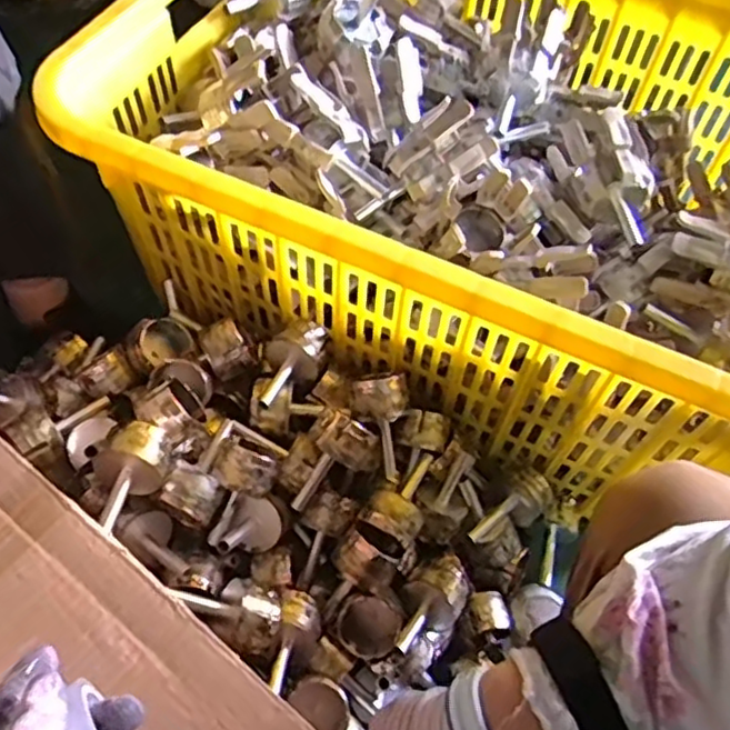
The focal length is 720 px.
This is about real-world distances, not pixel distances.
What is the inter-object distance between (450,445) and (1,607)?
45.4 centimetres

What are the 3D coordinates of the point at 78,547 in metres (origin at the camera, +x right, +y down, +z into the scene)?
(-0.198, 0.126, 0.496)

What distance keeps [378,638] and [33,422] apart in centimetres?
40.9

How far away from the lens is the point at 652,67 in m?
0.890

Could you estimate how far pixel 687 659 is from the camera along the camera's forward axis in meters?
0.339

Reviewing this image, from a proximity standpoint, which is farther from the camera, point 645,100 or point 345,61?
point 645,100

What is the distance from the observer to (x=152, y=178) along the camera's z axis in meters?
0.629

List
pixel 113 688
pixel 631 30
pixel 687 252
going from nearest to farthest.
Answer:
pixel 113 688, pixel 687 252, pixel 631 30

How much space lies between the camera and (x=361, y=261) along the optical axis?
0.590 meters

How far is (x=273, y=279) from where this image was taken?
73.2cm

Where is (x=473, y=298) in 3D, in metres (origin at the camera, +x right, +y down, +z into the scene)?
(0.087, -0.053, 0.568)

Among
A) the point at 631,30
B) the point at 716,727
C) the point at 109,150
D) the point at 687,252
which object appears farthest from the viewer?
the point at 631,30

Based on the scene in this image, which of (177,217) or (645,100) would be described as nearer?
(177,217)

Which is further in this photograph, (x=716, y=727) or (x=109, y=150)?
(x=109, y=150)

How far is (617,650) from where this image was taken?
1.148 feet

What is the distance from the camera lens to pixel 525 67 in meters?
0.774

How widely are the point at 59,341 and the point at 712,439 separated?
0.710m

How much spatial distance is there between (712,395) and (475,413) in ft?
0.971

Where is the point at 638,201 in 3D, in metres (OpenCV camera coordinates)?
(0.285, -0.170, 0.746)

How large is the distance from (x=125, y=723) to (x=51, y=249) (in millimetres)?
595

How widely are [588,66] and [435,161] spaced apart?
1.115 feet

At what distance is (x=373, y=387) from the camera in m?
0.720

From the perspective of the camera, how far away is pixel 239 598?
669mm
